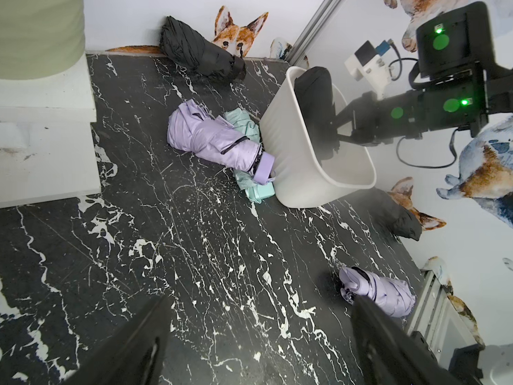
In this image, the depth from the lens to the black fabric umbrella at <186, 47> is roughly 0.427 m.
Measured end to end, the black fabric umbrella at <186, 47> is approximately 0.173 m.
